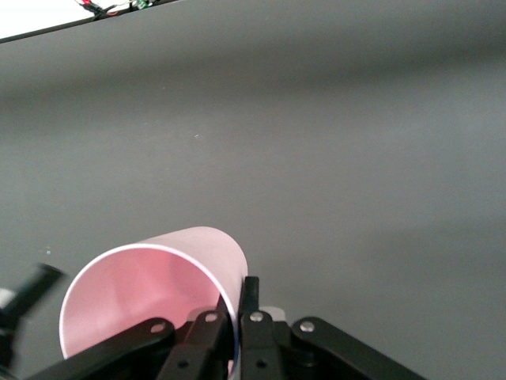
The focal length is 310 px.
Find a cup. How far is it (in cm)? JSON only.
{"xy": [168, 276], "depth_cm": 20.7}
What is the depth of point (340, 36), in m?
0.51
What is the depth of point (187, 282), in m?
0.21
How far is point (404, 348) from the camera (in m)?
0.53
